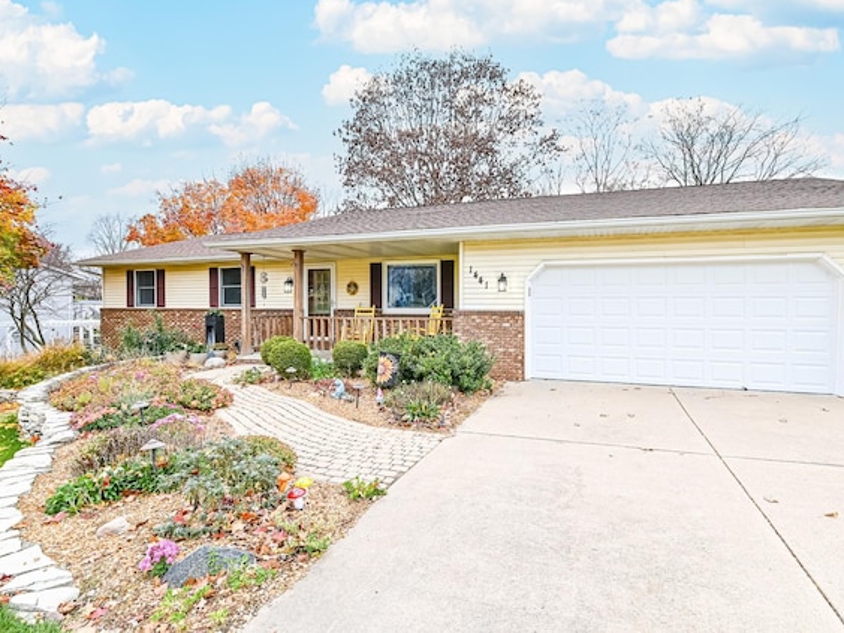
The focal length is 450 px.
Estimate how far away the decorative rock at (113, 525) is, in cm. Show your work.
Edge pixels: (98, 535), (128, 521)
Actual size ≈ 21.5 cm
Size in the image = sqrt((128 - 98)^2 + (535 - 521)^2) = 33 px
Depth = focal length * actual size / size in the image = 450 * 21.5 / 33 = 293.2 cm
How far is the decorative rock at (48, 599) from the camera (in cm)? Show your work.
Edge pixels: (10, 606), (78, 594)
Actual size ≈ 35.2 cm
Size in the image = sqrt((78 - 10)^2 + (606 - 594)^2) = 69 px
Depth = focal length * actual size / size in the image = 450 * 35.2 / 69 = 229.6 cm
